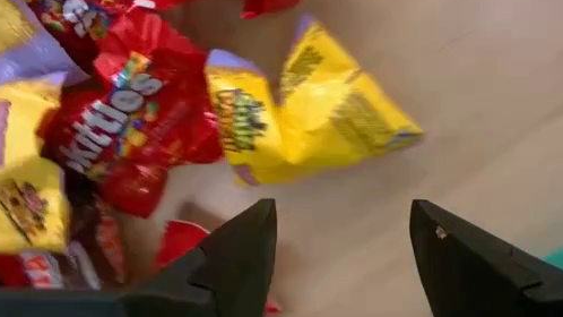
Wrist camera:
the dark bar at (93,245) depth along approach from the fingertips ... 1.4 inches
the dark bar at (93,245) horizontal offset from tool tip ... Left: 4.1 inches
Image up/down needed from the gripper axis for the dark bar at (93,245) ... Down
